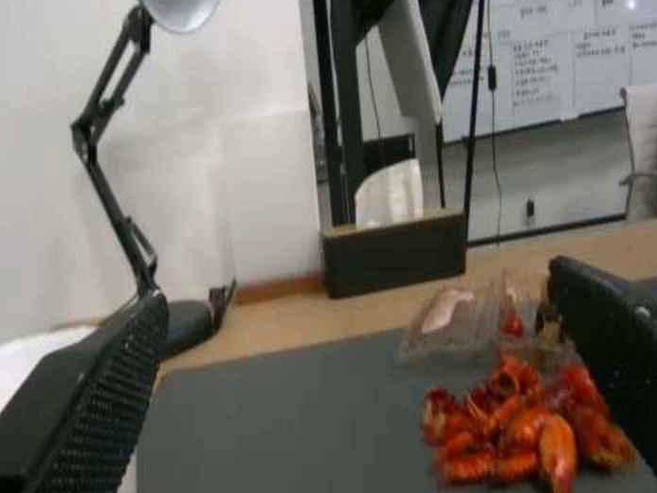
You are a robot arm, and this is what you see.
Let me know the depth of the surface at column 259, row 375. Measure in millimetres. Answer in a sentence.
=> The camera is separated from the surface at column 259, row 375 by 527 millimetres.
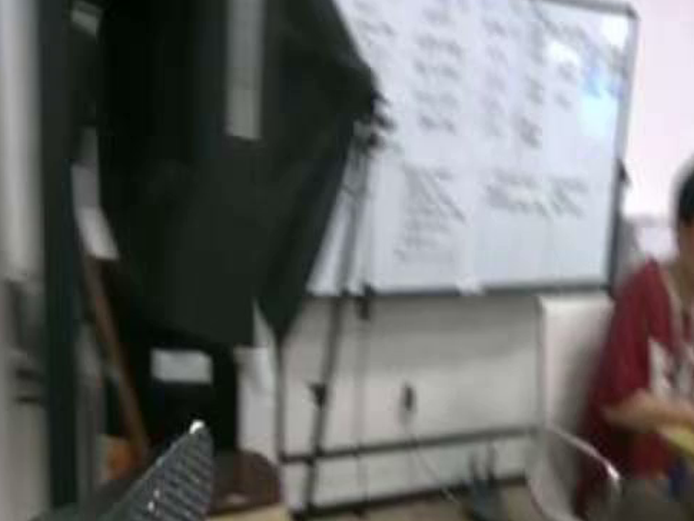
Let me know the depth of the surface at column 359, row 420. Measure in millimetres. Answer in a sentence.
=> The camera is separated from the surface at column 359, row 420 by 2853 millimetres.
